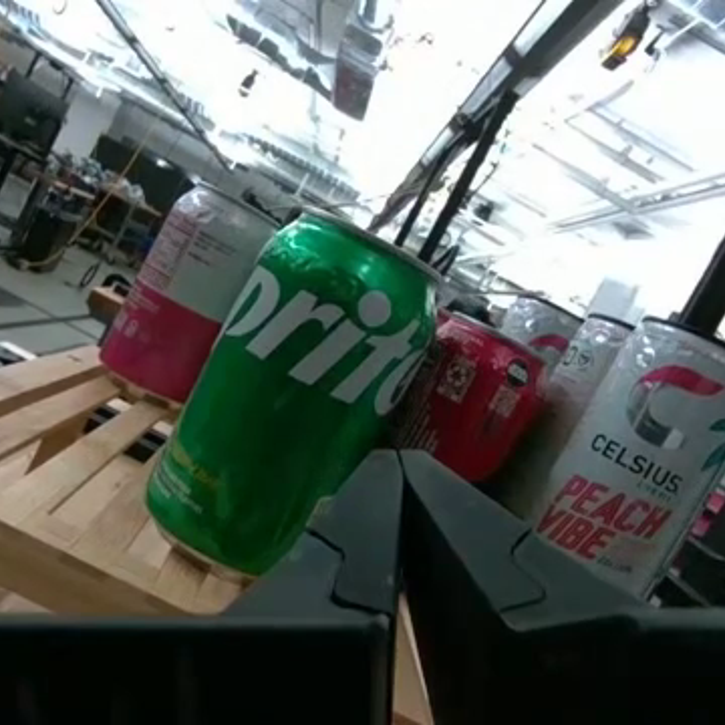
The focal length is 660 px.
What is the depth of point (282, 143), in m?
5.553
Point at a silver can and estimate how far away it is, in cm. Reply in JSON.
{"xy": [542, 325], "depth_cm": 37.2}
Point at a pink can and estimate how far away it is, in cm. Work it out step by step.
Location: (214, 232)
Edges: (137, 384), (234, 198)
Apparent size = √((234 - 137)² + (384 - 198)²) = 210 px
Actual size ≈ 11.8 cm
Depth = focal length · actual size / apparent size = 660 · 11.8 / 210 = 37.1 cm
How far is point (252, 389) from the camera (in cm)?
20.8
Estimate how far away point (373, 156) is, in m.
5.561
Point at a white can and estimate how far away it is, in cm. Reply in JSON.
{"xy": [663, 429], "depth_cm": 26.0}
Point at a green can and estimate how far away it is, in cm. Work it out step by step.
Location: (327, 331)
Edges: (213, 561), (374, 238)
Apparent size = √((374 - 213)² + (561 - 238)²) = 361 px
Actual size ≈ 11.7 cm
Depth = focal length · actual size / apparent size = 660 · 11.7 / 361 = 21.4 cm
